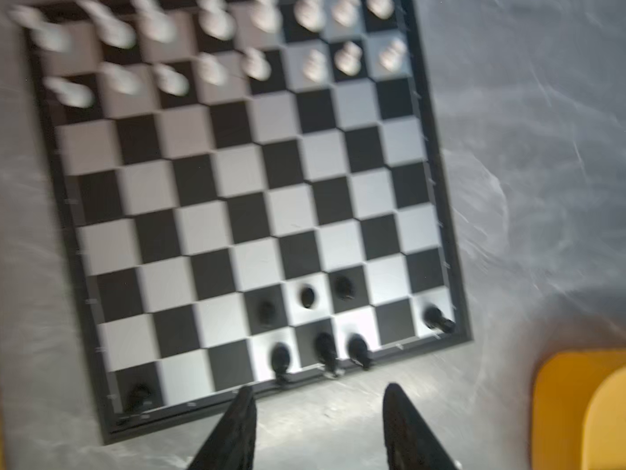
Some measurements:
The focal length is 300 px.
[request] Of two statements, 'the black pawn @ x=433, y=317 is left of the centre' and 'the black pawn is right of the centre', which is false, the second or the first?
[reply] the first
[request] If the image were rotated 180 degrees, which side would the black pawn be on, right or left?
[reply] left
